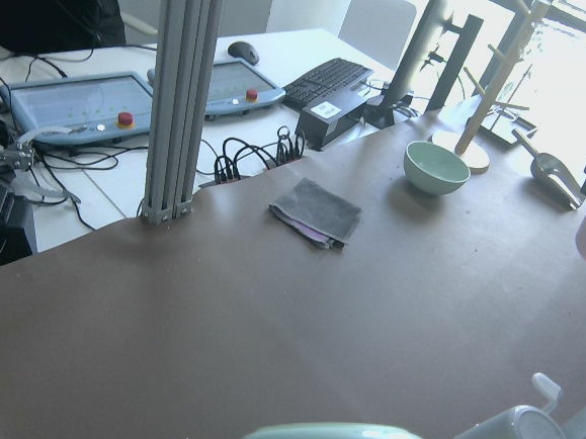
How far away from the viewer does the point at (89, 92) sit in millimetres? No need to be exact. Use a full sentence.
The camera's distance to the point at (89, 92) comes out to 1200 mm.

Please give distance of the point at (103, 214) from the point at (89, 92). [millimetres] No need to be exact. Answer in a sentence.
Between the point at (103, 214) and the point at (89, 92), the distance is 474 mm.

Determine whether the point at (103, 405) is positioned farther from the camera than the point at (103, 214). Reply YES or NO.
NO

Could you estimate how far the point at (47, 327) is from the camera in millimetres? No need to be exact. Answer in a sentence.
Looking through the camera, the point at (47, 327) is about 574 mm away.

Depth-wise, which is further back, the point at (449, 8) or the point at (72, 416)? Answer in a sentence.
When the point at (449, 8) and the point at (72, 416) are compared by camera distance, the farther is the point at (449, 8).

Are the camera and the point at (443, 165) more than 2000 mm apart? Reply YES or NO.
NO

